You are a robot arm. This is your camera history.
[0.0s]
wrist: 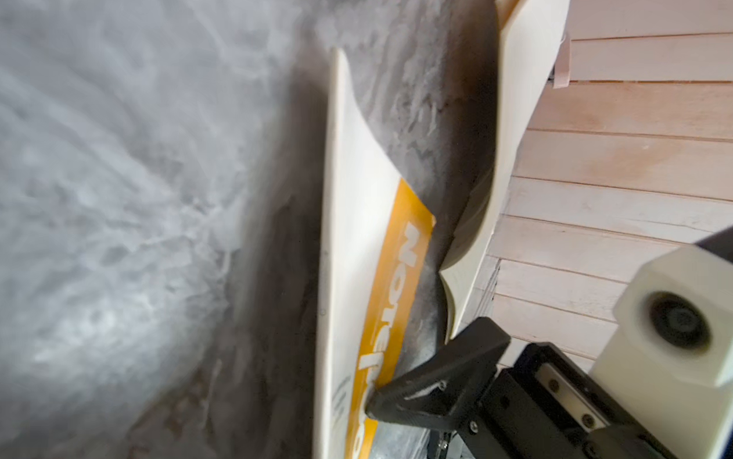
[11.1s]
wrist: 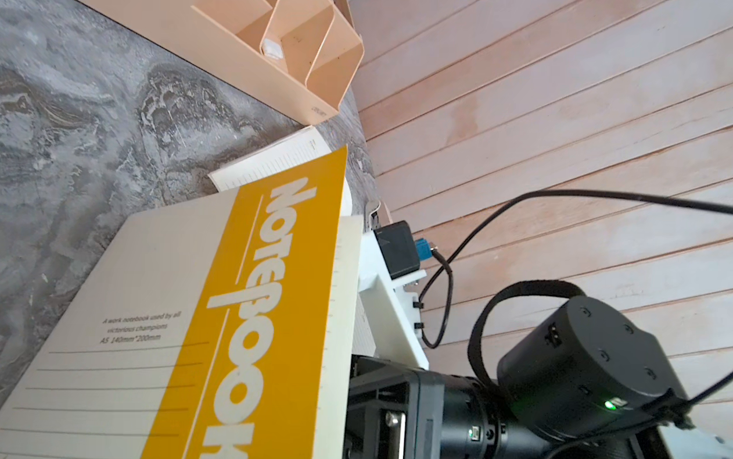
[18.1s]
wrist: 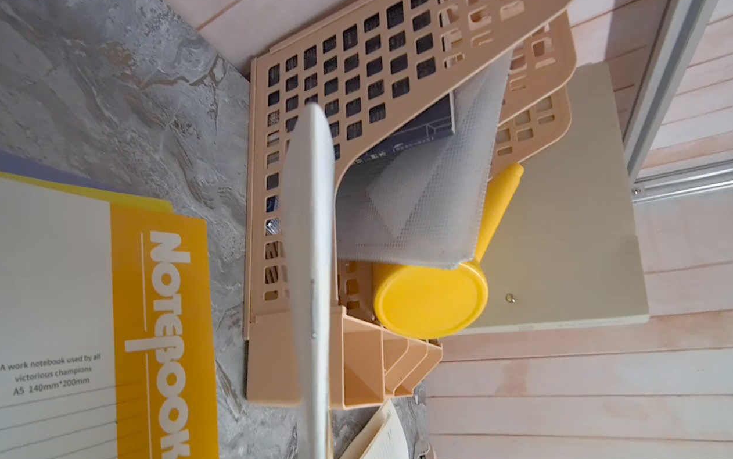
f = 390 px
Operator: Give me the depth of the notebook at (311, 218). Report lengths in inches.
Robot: 3.5 inches.
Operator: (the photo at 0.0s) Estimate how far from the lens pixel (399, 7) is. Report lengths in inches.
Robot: 5.3 inches.
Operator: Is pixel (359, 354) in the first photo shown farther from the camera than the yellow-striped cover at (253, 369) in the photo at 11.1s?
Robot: Yes.
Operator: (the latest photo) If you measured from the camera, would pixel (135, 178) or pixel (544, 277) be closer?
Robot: Pixel (135, 178).
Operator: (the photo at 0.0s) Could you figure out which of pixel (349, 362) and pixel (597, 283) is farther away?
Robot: Pixel (597, 283).
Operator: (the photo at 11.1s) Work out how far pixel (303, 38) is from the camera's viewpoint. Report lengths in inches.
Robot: 16.1 inches.
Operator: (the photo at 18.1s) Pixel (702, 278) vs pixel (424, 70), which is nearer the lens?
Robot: Pixel (424, 70).
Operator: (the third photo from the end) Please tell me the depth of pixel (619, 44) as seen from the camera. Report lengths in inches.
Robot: 24.5 inches.
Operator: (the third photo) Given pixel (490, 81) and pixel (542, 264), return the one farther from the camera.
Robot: Pixel (542, 264).
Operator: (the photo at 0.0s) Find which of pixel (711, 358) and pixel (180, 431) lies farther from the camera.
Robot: Pixel (711, 358).
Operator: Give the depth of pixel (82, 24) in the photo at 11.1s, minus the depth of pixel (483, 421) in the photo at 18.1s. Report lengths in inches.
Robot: -21.4 inches.
